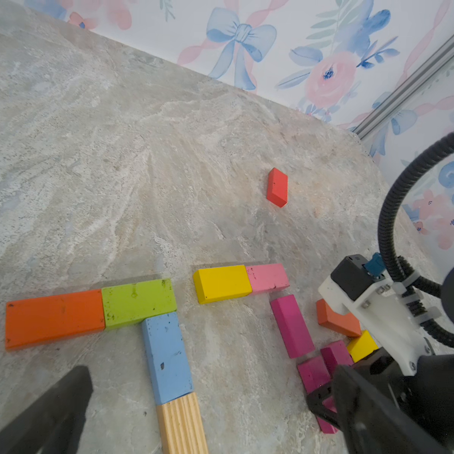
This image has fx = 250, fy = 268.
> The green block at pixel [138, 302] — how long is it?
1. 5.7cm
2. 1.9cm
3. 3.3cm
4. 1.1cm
1
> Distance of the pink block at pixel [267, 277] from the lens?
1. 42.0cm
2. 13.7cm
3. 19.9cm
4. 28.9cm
4
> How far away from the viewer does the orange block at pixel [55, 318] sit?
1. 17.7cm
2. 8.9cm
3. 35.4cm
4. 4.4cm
1
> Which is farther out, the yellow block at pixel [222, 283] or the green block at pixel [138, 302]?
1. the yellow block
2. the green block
1
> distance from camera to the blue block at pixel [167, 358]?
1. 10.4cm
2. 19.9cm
2
